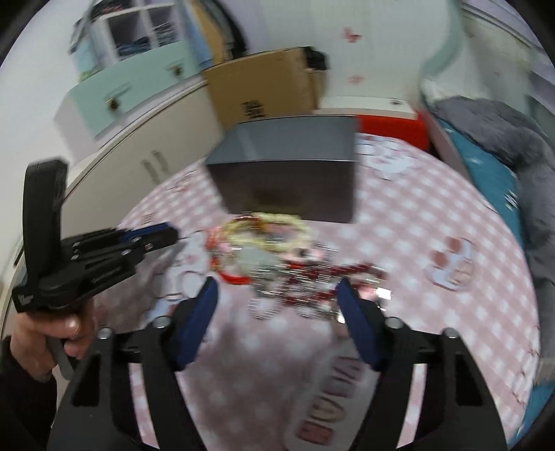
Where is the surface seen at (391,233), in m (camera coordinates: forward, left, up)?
(0.175, -0.103, -0.007)

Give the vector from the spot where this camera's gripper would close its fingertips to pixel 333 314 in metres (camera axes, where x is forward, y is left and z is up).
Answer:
(0.011, -0.039, -0.026)

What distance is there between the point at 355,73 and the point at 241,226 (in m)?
1.566

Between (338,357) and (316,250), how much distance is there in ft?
0.299

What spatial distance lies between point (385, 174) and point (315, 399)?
23.4 cm

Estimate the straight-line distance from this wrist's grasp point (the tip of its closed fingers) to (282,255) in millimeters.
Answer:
57

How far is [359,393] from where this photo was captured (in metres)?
0.100

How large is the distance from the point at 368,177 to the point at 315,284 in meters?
0.143

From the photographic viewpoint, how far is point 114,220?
1.937 ft

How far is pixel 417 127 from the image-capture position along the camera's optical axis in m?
1.013

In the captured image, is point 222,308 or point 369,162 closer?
point 222,308

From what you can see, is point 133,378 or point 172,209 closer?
point 133,378

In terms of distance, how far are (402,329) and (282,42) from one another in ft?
5.616

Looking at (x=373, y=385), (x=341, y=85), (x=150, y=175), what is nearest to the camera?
(x=373, y=385)

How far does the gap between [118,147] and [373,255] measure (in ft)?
2.646

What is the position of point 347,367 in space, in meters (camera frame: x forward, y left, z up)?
(0.115, -0.047, -0.094)

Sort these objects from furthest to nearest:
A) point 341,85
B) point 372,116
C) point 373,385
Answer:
1. point 341,85
2. point 372,116
3. point 373,385

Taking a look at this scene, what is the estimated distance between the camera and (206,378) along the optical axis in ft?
0.412

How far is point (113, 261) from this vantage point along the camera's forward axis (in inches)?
4.64

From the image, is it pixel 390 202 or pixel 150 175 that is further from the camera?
pixel 150 175

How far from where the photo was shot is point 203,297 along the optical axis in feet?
0.296

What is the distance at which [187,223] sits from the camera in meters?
0.243

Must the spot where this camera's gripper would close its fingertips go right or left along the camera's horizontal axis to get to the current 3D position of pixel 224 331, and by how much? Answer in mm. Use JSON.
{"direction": "left", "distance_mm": 42}

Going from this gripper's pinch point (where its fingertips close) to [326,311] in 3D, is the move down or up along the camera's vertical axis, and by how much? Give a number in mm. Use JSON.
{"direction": "down", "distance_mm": 25}

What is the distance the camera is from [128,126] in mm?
639

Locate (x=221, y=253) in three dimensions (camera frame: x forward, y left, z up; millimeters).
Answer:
(203, 54, -27)

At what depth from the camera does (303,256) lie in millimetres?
178
